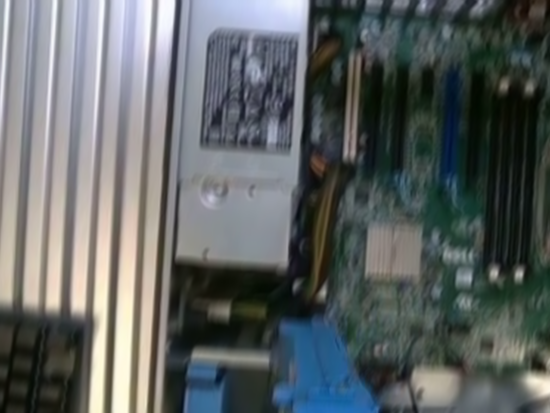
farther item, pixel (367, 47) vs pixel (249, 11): pixel (367, 47)
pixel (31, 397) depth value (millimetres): 459
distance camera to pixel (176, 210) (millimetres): 324
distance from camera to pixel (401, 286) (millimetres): 469
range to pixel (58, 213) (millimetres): 495
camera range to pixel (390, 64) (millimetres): 477
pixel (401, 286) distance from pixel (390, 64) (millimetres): 182
